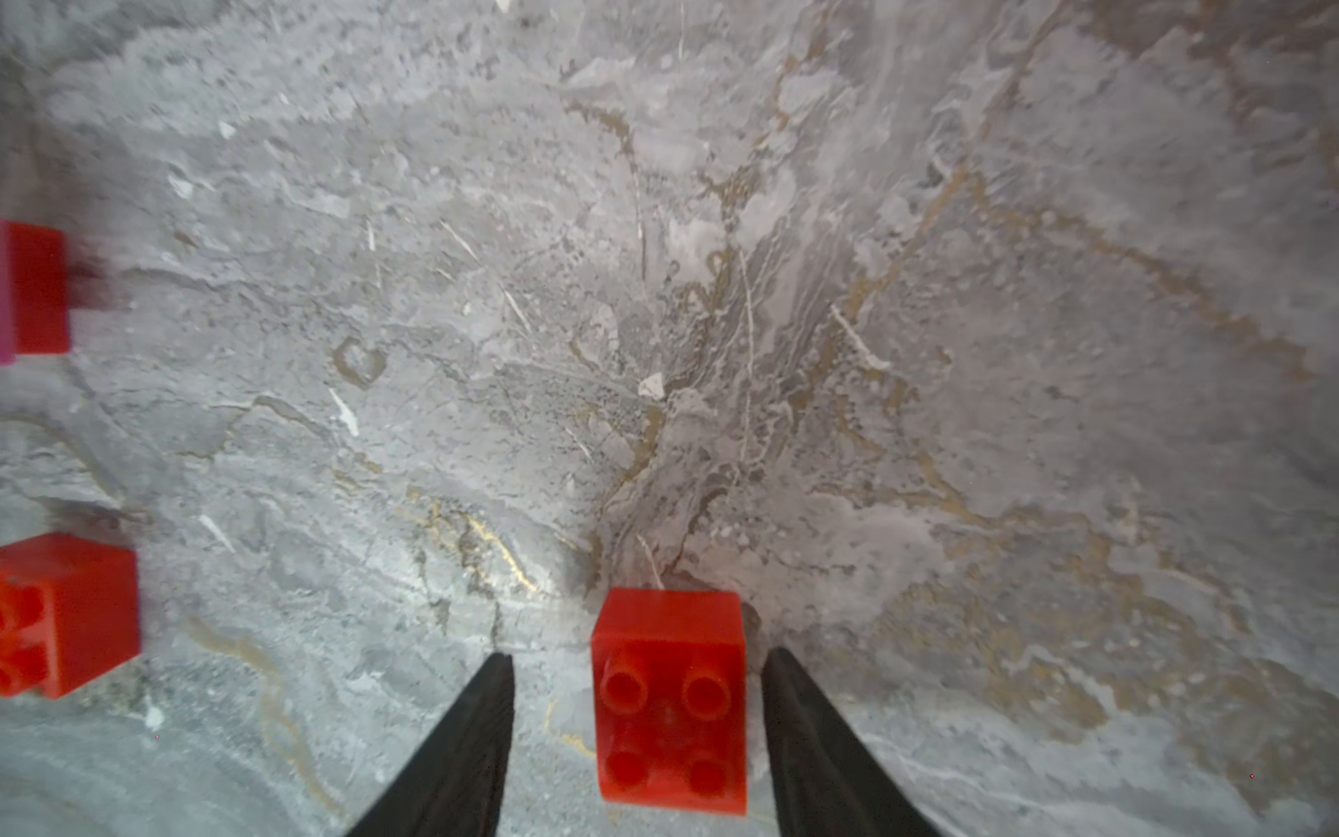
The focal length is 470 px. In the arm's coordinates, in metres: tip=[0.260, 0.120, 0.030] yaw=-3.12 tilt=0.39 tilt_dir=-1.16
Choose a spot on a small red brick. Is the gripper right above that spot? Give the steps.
Small red brick: pixel (671, 731)
Where the gripper would land: (646, 677)
Offset right in the image ≈ 0.006 m
Offset up in the image ≈ -0.011 m
Image right, in the arm's axes = (cos(yaw), sin(yaw)) = (cos(-3.12), sin(-3.12)) = (-1.000, -0.022)
Image up, in the arm's axes = (-sin(yaw), cos(yaw)) = (0.022, -1.000)
Move = offset right × image right + offset up × image up = 0.006 × (-1.000, -0.022) + (-0.011) × (0.022, -1.000) = (-0.006, 0.011) m
Target = tip + move = (0.260, 0.120) + (-0.006, 0.011) = (0.254, 0.131) m
Length of the move = √((-0.006)² + 0.011²) = 0.013 m
Lined up (within 0.02 m)? 0.013 < 0.02, so yes
